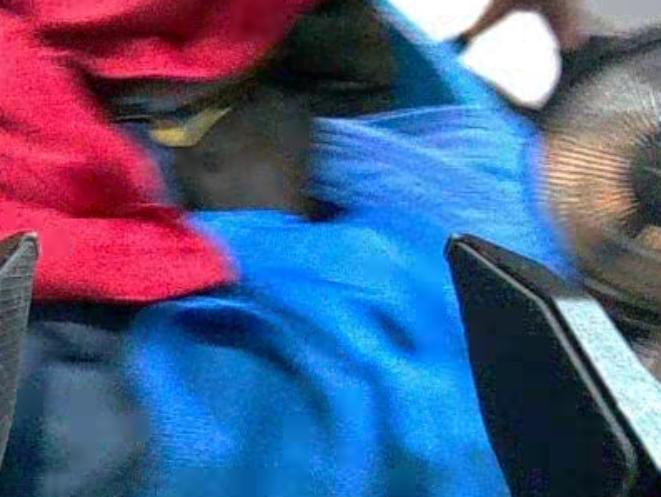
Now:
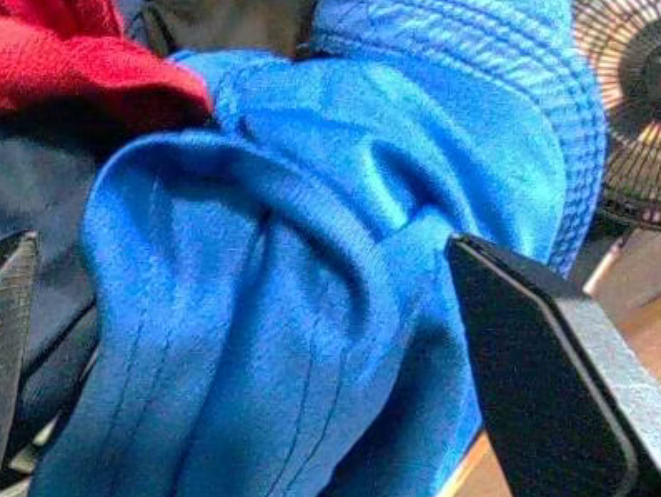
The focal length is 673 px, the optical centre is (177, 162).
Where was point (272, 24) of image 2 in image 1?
[283, 166]
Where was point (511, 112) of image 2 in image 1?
hidden
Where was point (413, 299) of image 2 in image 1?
[386, 427]
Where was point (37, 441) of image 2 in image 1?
out of view
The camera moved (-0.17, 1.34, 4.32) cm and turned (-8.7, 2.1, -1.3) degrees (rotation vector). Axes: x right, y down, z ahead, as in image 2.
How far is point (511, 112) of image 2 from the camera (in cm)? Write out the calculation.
Match in image 1: hidden, so can't triangulate
Depth ≈ 16.8 cm
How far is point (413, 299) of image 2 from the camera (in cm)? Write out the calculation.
Match in image 1: (386, 427)
Lens distortion: small
Corrected for the turn = (386, 427) rotated by (8.7, -2.1, 1.3) degrees = (346, 317)
Parallax in x = 346 - 413 = -67 px
Pixels from centre = 346 - 177 = 169 px
Depth = (focal length · move right - pixels from centre · move ahead) / parallax = (673 · (-0.17) - 169 · 4.32) / (-67) = (-114.41 - 730.08) / (-67) = -844.49 / (-67) = 12.6 cm
